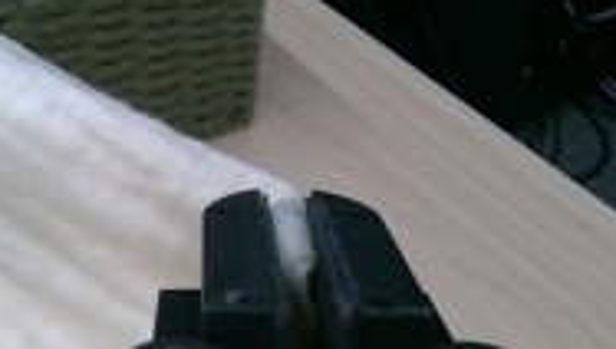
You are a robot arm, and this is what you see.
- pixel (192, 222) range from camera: 12 cm
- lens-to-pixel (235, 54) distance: 40 cm
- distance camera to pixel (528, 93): 156 cm
